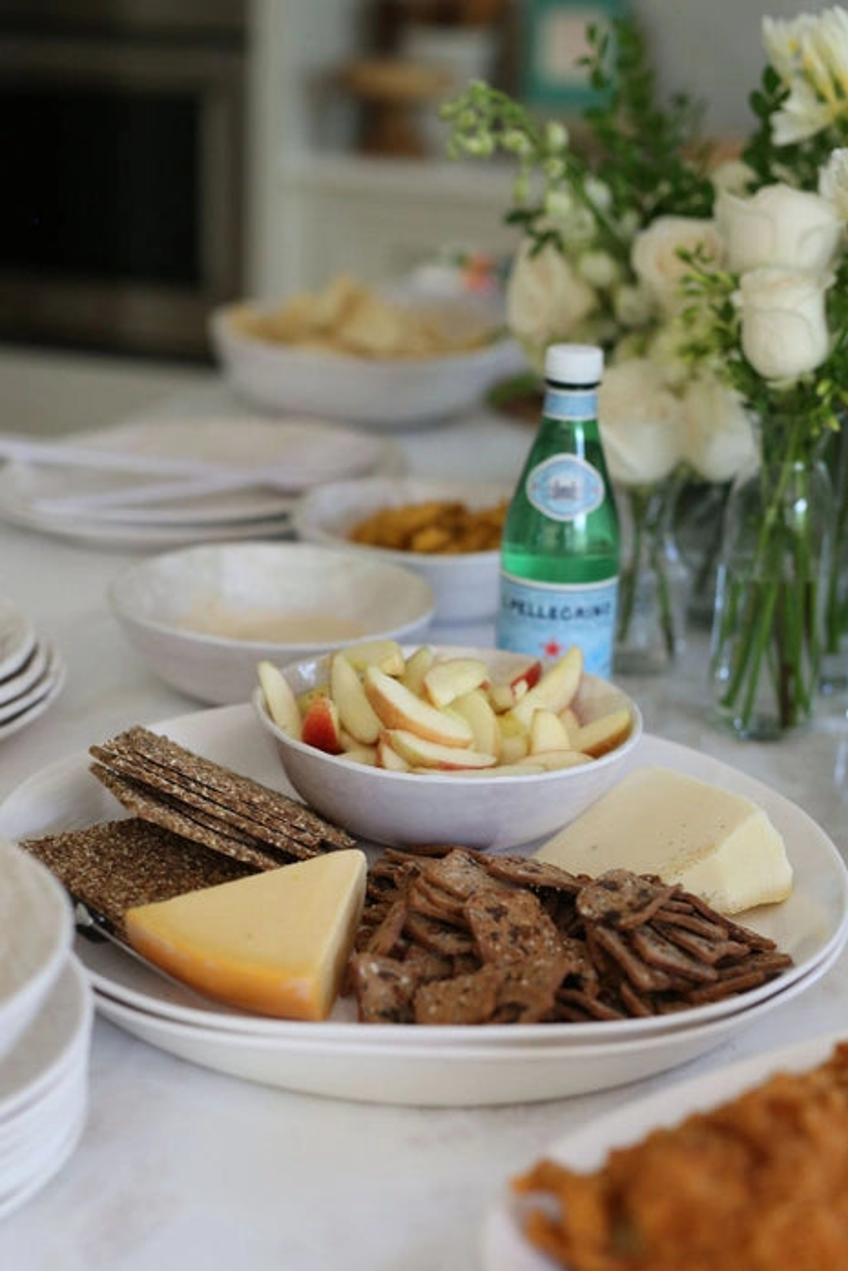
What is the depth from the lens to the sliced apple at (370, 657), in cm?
107.7
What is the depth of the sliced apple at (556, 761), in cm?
99.1
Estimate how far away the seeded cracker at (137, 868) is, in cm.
90.6
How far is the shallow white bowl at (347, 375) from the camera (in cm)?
201.8
